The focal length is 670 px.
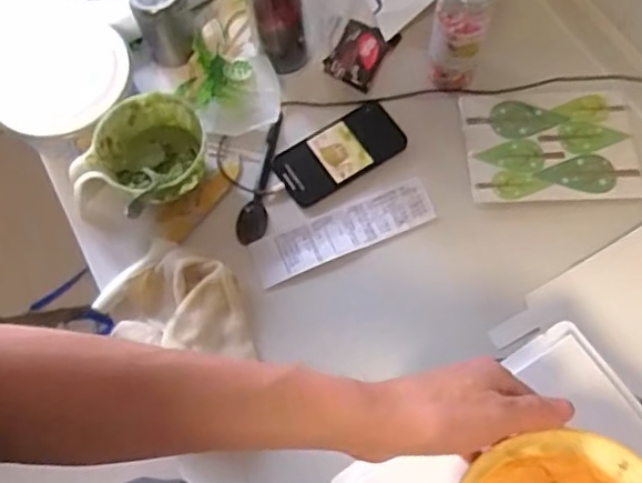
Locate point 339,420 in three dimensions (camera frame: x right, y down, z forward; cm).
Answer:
(1.1, 10.3, 38.5)

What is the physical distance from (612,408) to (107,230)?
54.0 cm

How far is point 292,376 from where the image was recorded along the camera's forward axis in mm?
383

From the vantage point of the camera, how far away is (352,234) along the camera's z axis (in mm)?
739

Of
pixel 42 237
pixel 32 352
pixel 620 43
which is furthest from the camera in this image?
pixel 42 237

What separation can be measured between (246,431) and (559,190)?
49.9 centimetres

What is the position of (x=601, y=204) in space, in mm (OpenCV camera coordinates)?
(306, -40, 733)

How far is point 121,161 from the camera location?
740 millimetres

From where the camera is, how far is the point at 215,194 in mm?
756

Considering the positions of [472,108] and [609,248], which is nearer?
[609,248]

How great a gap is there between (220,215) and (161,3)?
24.1 cm

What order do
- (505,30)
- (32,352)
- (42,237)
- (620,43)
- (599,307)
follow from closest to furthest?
(32,352) → (599,307) → (620,43) → (505,30) → (42,237)

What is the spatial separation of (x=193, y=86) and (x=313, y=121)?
0.508 feet

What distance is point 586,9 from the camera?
79.2cm

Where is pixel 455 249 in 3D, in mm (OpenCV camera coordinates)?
(145, 8, 724)

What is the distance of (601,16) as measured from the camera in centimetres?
78.0

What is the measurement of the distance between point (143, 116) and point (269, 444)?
1.561ft

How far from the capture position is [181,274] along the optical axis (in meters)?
0.704

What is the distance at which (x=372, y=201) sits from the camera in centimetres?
75.4

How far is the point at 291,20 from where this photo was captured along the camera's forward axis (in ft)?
2.522

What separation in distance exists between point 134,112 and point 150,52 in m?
0.128

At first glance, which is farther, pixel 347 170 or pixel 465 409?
pixel 347 170

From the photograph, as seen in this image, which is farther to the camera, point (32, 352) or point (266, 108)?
point (266, 108)
